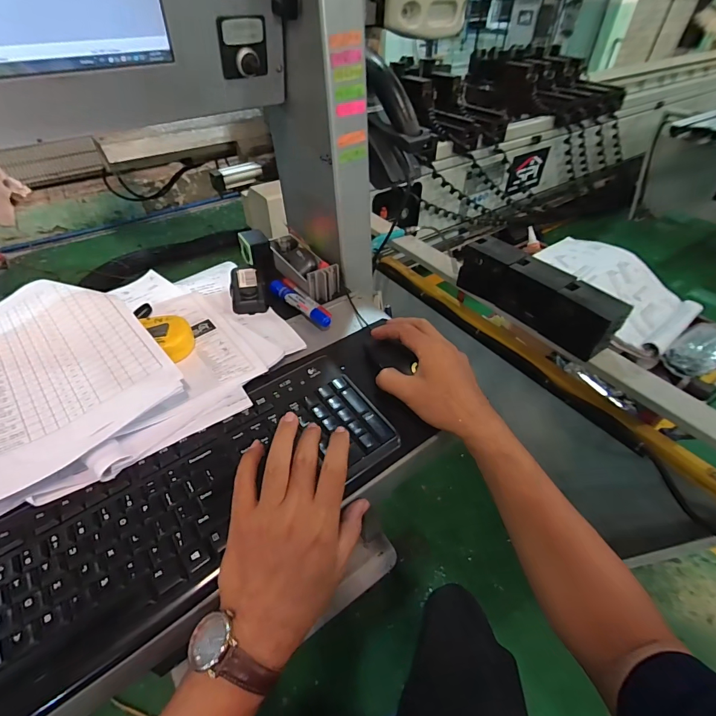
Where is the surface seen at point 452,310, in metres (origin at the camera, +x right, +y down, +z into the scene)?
(0.324, -0.163, 1.329)

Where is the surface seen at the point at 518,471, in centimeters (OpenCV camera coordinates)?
(15.3, 10.7, 36.7)

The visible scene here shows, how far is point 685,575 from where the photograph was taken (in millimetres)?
1220

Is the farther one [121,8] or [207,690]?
[121,8]

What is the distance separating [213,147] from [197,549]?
2.368m

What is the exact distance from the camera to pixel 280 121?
0.583m

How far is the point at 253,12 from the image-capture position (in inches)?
17.61

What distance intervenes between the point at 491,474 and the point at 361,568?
97.5 centimetres

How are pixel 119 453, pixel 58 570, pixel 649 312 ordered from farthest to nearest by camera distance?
pixel 649 312 → pixel 119 453 → pixel 58 570

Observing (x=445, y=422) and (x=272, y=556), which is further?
(x=445, y=422)

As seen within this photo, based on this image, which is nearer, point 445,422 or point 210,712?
point 210,712

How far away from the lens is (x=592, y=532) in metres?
0.376

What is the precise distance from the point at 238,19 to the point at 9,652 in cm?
62.2

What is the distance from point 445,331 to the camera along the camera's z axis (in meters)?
1.451

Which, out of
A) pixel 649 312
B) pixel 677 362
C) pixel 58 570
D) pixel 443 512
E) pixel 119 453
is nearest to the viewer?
pixel 58 570

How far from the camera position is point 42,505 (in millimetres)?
332

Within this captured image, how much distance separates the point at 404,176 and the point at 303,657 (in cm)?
130.8

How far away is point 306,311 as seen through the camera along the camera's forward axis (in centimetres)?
53.0

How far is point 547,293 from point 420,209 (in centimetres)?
147.6

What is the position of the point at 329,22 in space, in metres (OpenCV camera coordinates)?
(-0.032, -0.372, 0.429)

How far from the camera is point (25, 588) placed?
293 millimetres

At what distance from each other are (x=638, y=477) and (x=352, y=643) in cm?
93.3

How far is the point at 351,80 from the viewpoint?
481mm
